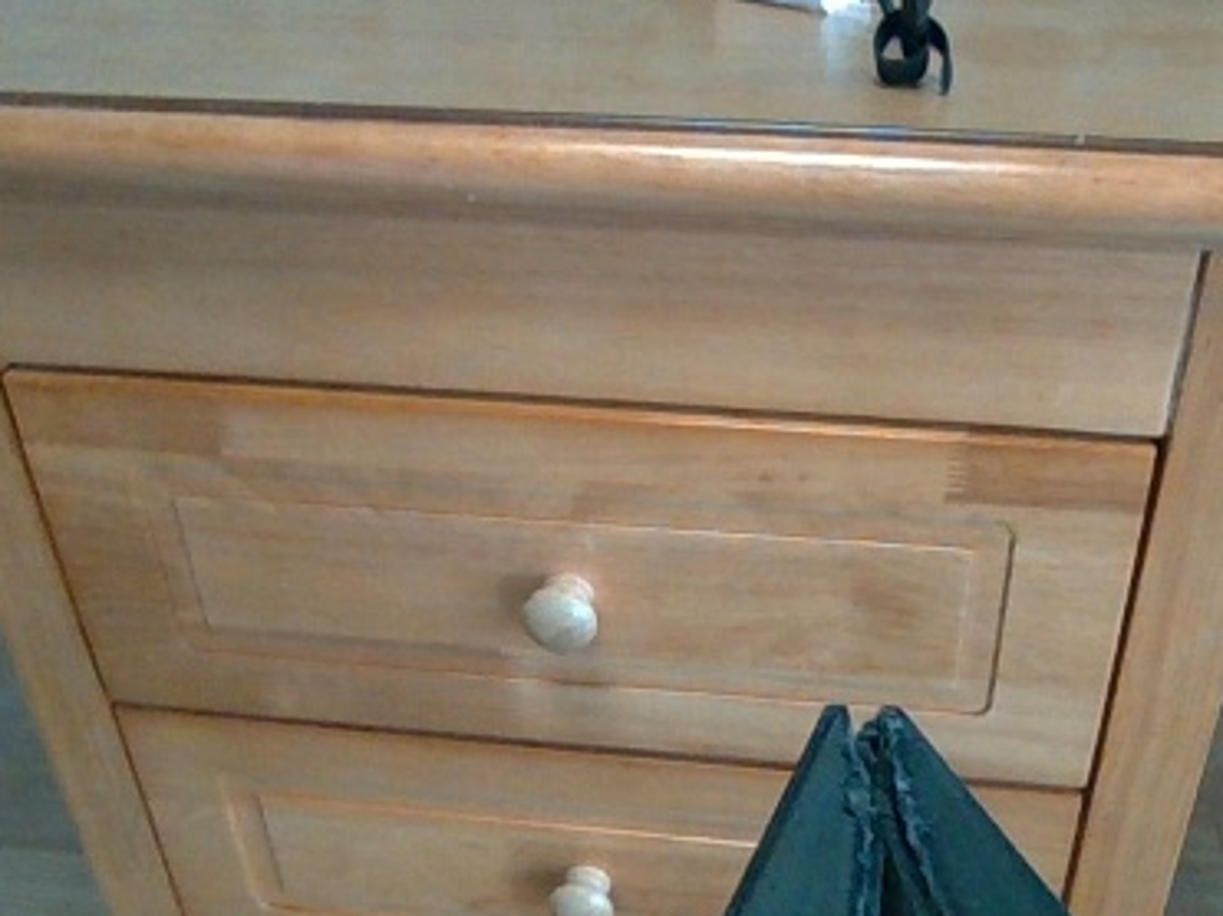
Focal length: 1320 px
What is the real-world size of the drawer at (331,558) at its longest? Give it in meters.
Estimated 0.370 m.

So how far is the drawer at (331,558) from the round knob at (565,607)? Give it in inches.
Approximately 3.5 in.

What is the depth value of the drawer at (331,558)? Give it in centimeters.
Approximately 45.4 cm.

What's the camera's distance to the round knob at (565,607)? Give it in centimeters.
Depth: 43.0 cm.

